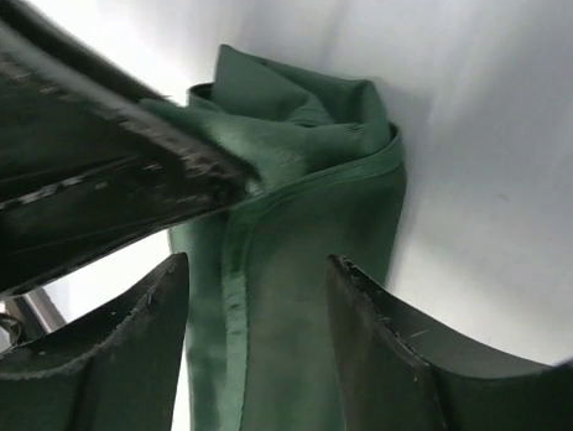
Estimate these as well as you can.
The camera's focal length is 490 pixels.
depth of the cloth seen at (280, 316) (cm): 19.6
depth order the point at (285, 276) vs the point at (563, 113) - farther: point at (285, 276)
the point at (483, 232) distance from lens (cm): 15.0
